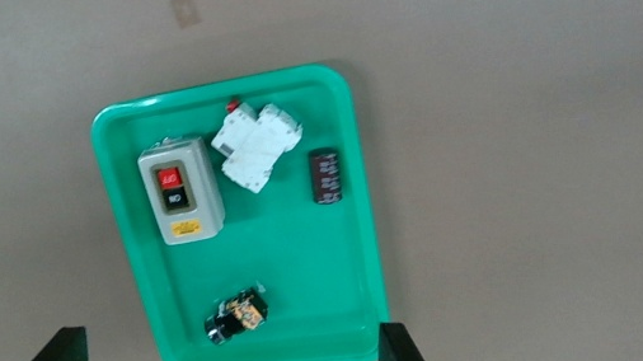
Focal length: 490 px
[request] how far do I still have to push forward to be even with the switch box at 178,193
(A) 31.3 centimeters (B) 22.3 centimeters
[reply] (A)
[request] how far do I still have to push forward to be even with the white breaker at 257,146
(A) 31.1 centimeters (B) 12.6 centimeters (C) 19.8 centimeters
[reply] (A)
[request] wrist view, how much up or down to line the jaws with the white breaker at 257,146?
(A) up 3.6 centimeters (B) down 3.6 centimeters
[reply] (A)
